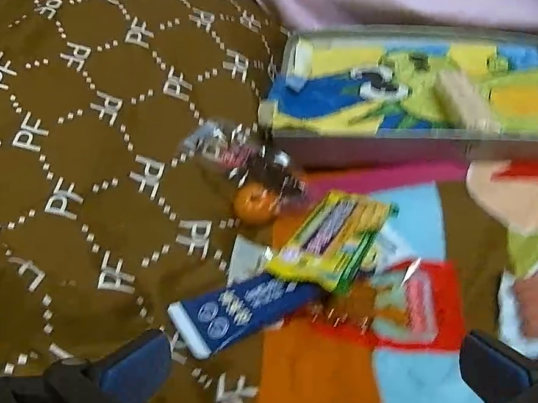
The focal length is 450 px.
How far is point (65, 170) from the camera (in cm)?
30.8
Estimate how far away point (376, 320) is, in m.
0.30
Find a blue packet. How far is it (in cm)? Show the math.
Location: (219, 317)
Edge pixels: (180, 335), (288, 281)
Apparent span = sqrt((288 - 180)**2 + (335 - 281)**2) = 121 px
Physical span ~ 7.6 cm
Depth = focal length * physical span / apparent span = 450 * 7.6 / 121 = 28.3 cm
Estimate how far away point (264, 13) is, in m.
0.53
